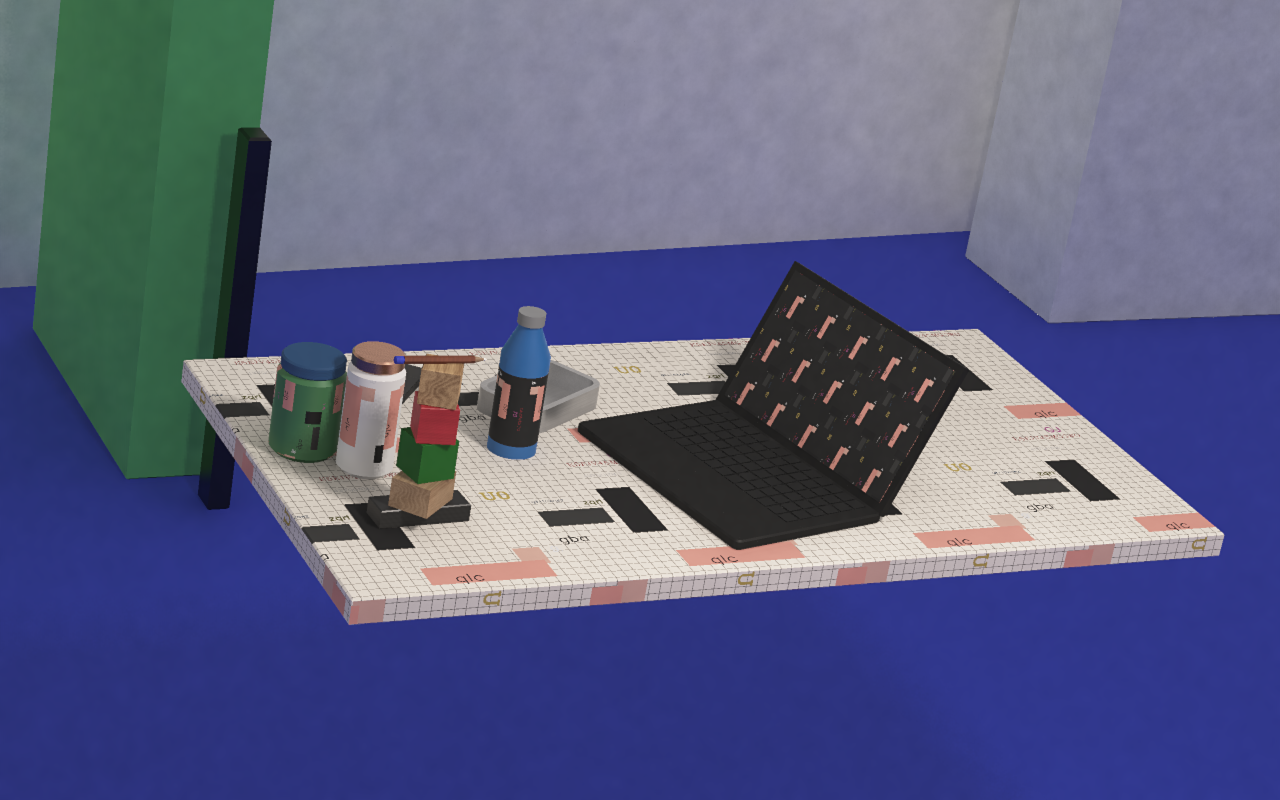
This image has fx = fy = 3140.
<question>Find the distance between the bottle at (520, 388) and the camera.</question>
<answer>I'd estimate 338 cm.</answer>
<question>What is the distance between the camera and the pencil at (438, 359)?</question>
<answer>Depth: 318 cm.</answer>
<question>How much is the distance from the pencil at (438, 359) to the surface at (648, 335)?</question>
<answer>Close to 286 cm.</answer>
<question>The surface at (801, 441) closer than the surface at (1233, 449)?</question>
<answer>yes</answer>
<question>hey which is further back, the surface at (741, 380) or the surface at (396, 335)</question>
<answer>The surface at (396, 335).</answer>
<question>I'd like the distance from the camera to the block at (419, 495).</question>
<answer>321 cm or so.</answer>
